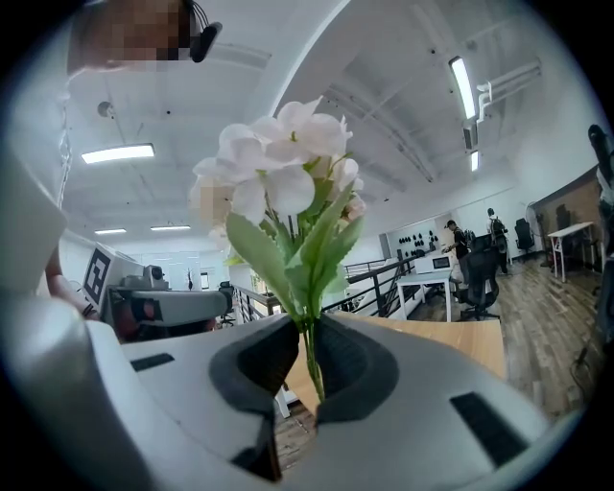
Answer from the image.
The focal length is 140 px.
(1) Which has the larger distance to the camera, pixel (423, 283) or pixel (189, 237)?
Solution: The more distant is pixel (189, 237).
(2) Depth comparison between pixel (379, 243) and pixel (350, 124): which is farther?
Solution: Pixel (379, 243) is further.
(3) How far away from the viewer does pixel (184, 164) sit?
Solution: It's 7 feet away.
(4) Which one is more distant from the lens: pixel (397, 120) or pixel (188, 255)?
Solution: Probably pixel (188, 255).
